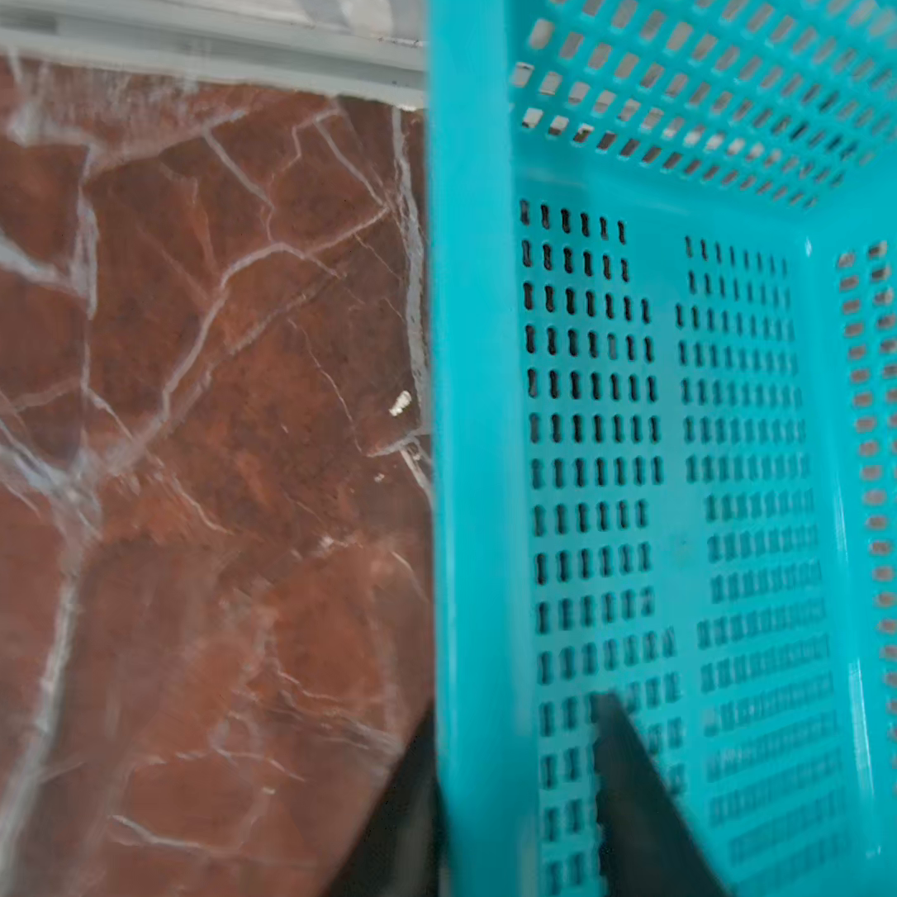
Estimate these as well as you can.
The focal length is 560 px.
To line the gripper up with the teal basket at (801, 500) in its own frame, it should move 0.130 meters to the right and 0.063 meters down.
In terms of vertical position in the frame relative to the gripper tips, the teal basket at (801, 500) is further up.
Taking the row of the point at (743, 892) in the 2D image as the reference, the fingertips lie above it.
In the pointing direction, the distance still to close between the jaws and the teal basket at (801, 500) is 0.150 meters.
